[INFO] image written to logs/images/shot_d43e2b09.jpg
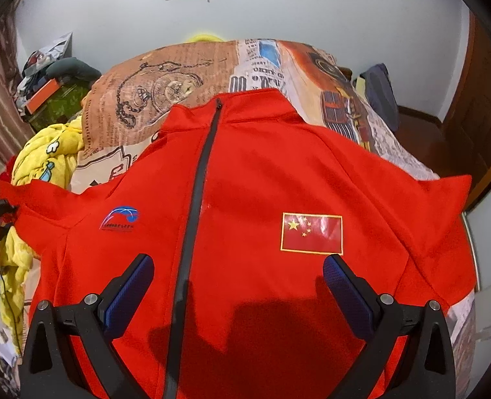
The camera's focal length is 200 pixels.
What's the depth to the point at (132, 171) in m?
0.251 m
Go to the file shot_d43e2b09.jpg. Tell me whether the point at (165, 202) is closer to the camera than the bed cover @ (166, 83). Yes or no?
yes
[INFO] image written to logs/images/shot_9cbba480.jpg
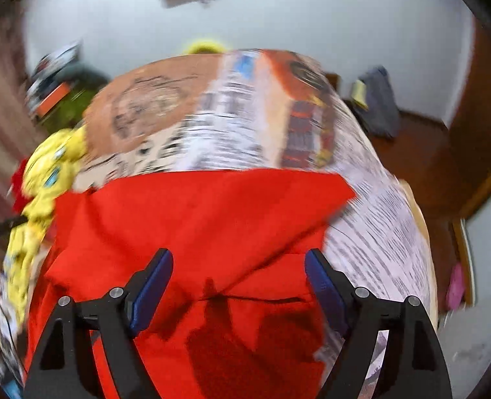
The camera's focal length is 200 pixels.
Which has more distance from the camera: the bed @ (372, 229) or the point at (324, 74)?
the point at (324, 74)
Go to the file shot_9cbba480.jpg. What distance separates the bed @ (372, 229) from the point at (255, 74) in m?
0.417 m
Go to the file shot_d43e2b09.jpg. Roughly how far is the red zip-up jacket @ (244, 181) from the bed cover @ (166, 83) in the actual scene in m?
0.381 m
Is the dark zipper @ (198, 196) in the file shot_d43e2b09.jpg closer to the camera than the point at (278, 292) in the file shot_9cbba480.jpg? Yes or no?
no
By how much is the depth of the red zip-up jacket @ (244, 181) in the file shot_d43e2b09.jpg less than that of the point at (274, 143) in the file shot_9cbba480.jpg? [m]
0.143 m
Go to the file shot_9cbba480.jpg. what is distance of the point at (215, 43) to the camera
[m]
0.951 m
